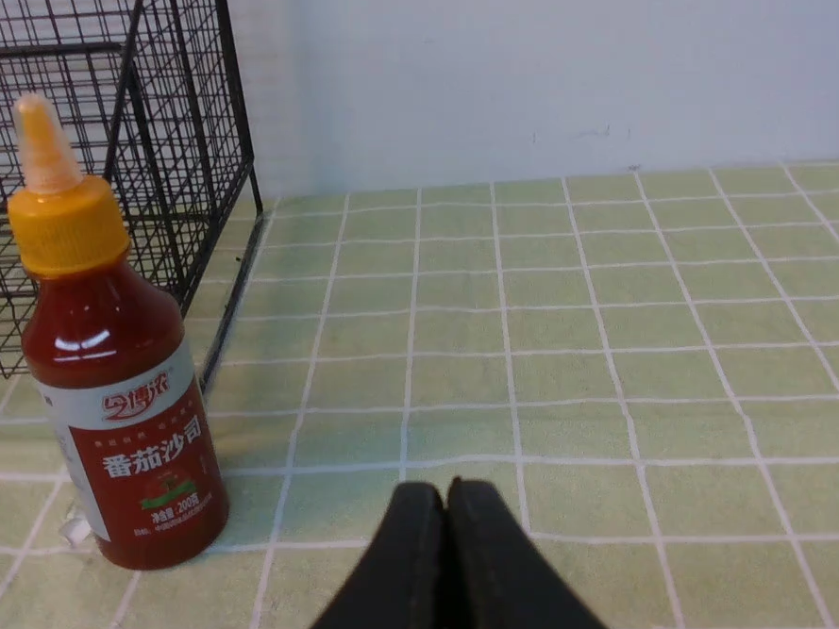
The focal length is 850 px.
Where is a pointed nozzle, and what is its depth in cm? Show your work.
Pixel: (48, 147)
Edge pixels: (20, 97), (59, 192)
Apparent size = √((59 - 20)² + (192 - 97)²) = 103 px
Actual size ≈ 2.9 cm
Distance from the camera = focal length · actual size / apparent size = 850 · 2.9 / 103 = 23.9 cm
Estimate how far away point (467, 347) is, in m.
0.423
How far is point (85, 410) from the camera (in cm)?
27.4
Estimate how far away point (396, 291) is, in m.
0.470
